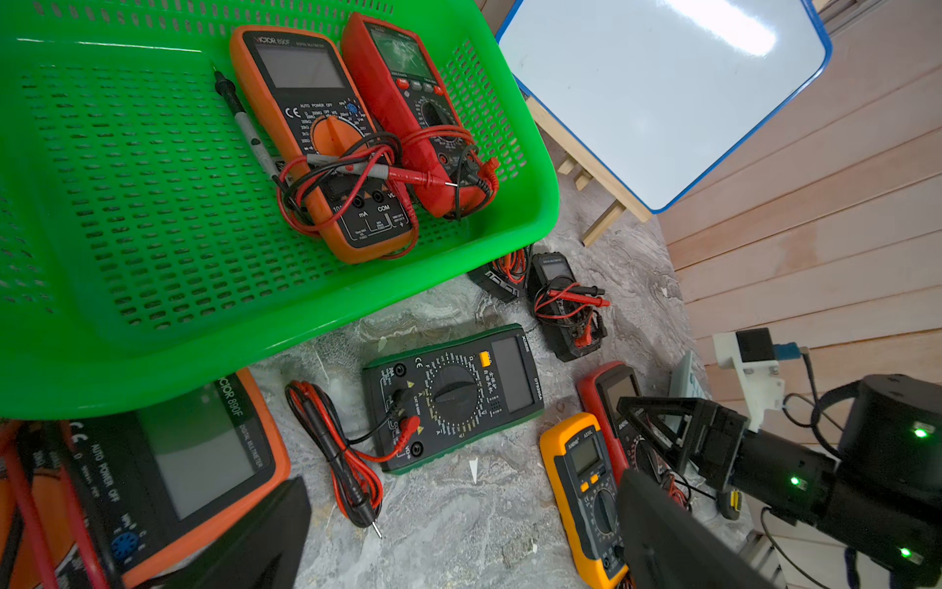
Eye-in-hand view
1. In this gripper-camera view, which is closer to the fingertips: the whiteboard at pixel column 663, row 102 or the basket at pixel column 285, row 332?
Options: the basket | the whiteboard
the basket
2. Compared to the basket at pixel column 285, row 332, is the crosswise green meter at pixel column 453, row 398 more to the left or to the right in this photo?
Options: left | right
right
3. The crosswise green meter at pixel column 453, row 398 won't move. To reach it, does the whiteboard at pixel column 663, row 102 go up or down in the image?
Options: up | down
down
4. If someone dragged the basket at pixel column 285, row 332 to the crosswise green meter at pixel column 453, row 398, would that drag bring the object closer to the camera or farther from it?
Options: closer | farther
farther
